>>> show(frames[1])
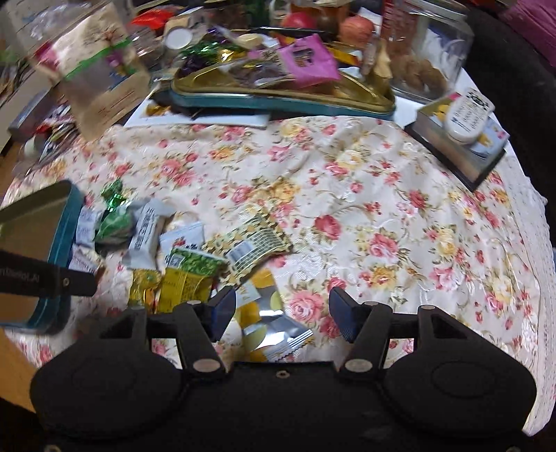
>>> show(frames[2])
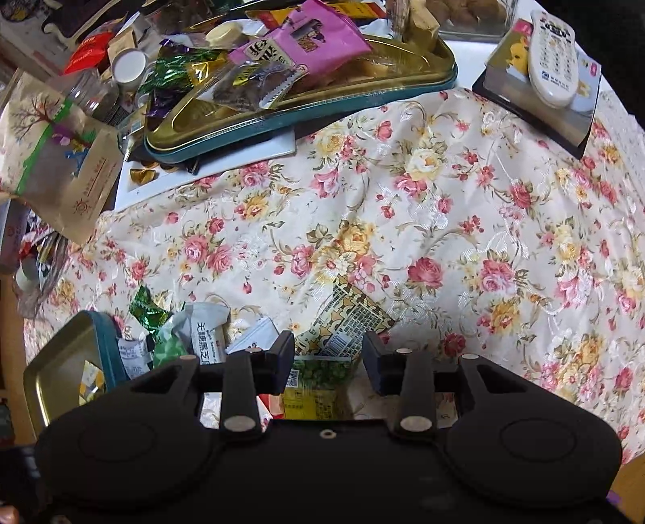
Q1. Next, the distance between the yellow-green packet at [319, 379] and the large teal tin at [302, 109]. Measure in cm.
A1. 19.7

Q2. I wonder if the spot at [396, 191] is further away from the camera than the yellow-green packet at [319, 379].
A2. Yes

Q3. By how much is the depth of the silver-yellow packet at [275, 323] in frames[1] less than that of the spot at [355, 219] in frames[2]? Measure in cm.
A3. 3.1

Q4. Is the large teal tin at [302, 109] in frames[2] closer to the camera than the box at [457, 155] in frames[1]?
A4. Yes

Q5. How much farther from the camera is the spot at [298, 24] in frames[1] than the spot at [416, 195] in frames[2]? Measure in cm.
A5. 15.8

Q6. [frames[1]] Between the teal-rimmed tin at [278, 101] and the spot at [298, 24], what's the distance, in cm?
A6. 25.4

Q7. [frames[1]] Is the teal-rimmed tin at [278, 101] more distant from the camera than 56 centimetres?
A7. No

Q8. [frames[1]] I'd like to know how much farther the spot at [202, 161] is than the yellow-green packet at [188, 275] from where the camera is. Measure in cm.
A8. 9.0

